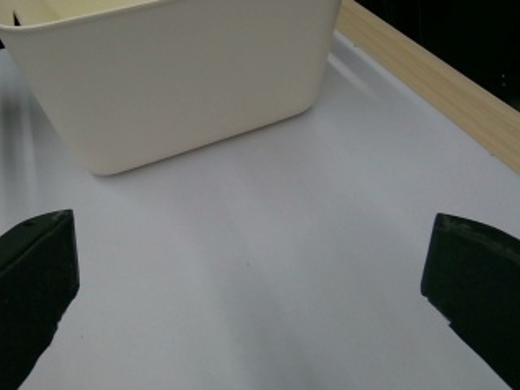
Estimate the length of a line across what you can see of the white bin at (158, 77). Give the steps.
Real size ≈ 23.6 cm
Opposite edges: (31, 87), (317, 87)
Size in pixels = 317 − 31 = 286 px
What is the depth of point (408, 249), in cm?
26.4
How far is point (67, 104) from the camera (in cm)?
24.6
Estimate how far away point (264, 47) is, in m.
0.266
